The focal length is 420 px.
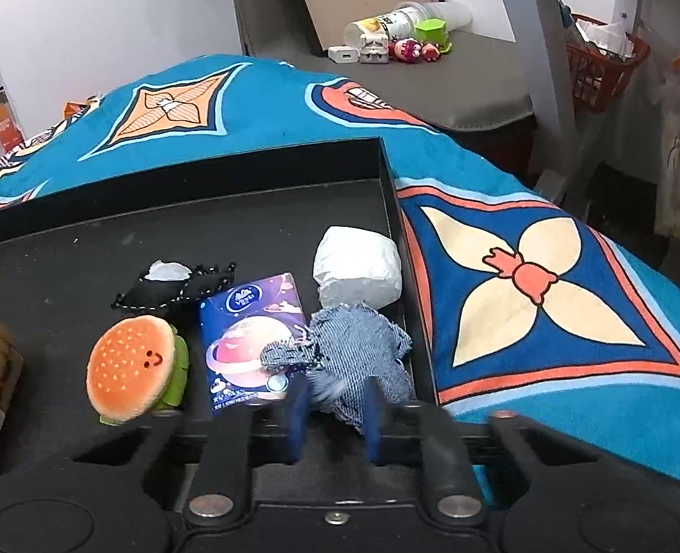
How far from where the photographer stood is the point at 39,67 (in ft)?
3.468

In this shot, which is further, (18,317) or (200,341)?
(18,317)

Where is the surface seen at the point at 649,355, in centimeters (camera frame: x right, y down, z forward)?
(16.7, 4.2, 18.1)

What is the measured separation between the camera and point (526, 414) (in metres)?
0.174

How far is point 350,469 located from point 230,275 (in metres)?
0.119

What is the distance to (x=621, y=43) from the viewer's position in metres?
0.444

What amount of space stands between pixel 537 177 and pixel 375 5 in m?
0.423

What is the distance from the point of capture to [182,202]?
0.297m

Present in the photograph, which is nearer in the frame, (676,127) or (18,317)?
(18,317)

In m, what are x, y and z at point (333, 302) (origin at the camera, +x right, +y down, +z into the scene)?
(-0.003, 0.012, 0.196)

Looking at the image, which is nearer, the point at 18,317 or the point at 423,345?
the point at 423,345

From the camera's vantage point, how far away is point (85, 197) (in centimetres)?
28.9

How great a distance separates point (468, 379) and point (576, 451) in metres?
0.124

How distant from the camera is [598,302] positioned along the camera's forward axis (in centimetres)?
20.8

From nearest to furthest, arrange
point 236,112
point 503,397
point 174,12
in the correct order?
point 503,397, point 236,112, point 174,12

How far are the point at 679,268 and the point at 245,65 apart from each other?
27.44 inches

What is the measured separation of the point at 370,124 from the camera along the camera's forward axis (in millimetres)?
348

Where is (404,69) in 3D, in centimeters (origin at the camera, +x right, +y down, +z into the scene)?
(9.4, -29.8, 55.3)

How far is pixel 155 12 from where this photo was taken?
1.200 meters

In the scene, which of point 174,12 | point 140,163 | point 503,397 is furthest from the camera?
point 174,12

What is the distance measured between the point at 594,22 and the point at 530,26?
310 millimetres

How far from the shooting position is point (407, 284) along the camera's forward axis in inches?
7.81

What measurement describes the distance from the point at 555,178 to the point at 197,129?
49.2 centimetres
